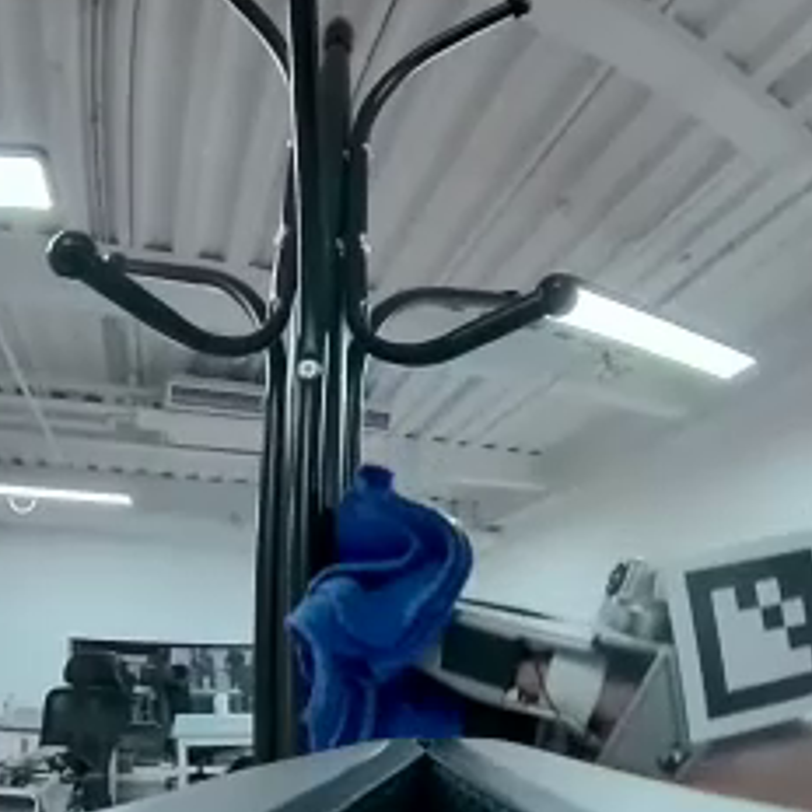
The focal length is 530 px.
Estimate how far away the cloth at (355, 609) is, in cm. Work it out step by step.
Real span ≈ 5.6 cm
Edges: (296, 606), (453, 616)
Apparent span = √((453 - 296)² + (616 - 606)²) = 157 px
Depth = focal length · real span / apparent span = 530 · 5.6 / 157 = 18.9 cm
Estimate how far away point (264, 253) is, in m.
2.258
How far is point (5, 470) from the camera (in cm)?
387.9
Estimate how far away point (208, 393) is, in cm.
292.2
